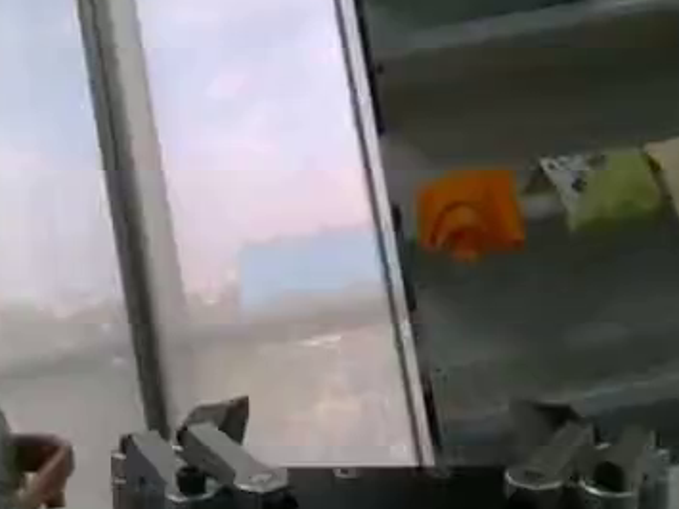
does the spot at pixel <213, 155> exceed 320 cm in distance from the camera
no
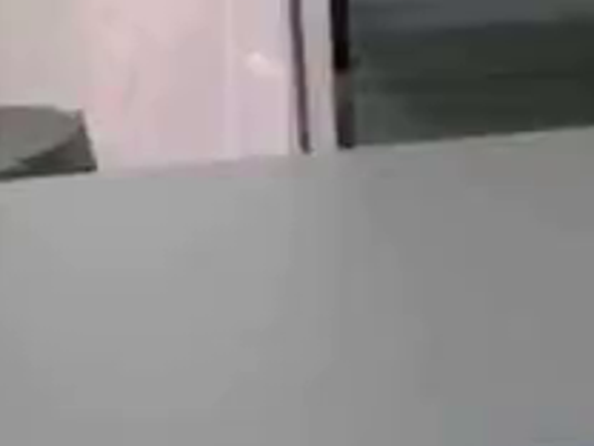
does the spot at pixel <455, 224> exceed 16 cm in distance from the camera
yes
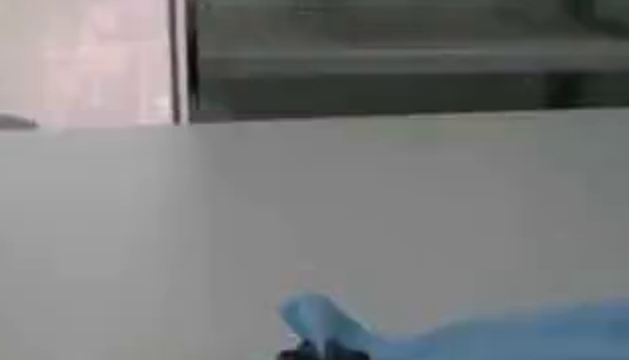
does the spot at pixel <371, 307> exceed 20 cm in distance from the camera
yes
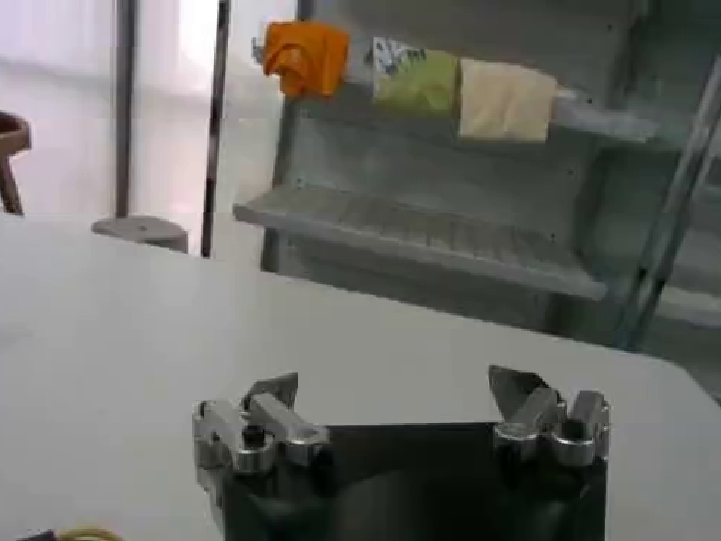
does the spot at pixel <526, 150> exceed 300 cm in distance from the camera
no
